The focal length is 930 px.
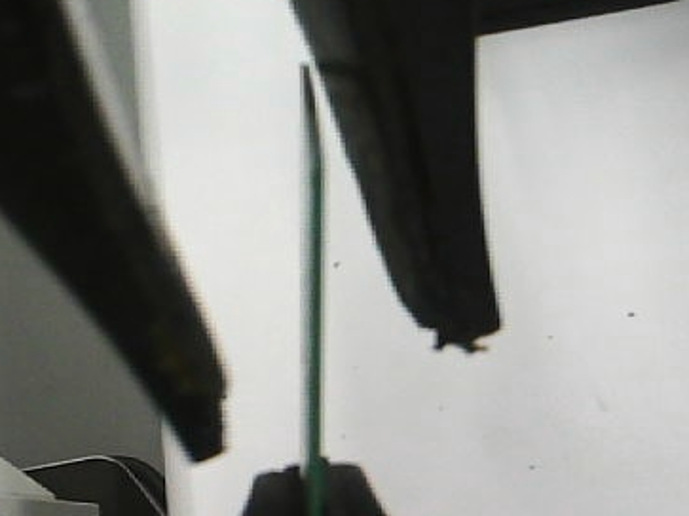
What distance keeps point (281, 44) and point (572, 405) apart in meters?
0.17

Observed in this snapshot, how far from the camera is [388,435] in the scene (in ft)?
0.90

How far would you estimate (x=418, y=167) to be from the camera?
0.10m

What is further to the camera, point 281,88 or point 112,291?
point 281,88

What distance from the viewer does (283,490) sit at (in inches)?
4.10

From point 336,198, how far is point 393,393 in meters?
0.07

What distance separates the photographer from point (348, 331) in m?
0.29

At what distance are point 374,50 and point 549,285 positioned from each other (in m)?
0.21

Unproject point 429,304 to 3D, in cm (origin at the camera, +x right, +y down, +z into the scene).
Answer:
(1.0, 0.6, 11.1)

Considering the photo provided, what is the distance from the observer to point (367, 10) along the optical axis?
9.5 cm

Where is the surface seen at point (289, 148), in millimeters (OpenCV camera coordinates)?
(-19, -38, 325)

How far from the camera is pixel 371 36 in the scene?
96mm

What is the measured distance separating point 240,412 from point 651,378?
0.12 m

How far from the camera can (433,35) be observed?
10.0cm

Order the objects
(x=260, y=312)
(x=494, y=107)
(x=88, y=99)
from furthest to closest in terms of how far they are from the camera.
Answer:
(x=494, y=107) > (x=260, y=312) > (x=88, y=99)

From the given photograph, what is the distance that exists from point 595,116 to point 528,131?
2.3 centimetres

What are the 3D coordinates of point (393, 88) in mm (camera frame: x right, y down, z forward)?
(5, -18, 99)

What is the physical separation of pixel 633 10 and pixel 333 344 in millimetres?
167

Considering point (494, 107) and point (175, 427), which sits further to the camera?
point (494, 107)

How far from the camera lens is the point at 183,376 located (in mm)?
105

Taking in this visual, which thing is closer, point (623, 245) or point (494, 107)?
point (623, 245)

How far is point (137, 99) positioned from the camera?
339mm

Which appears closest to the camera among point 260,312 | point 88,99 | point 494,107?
point 88,99
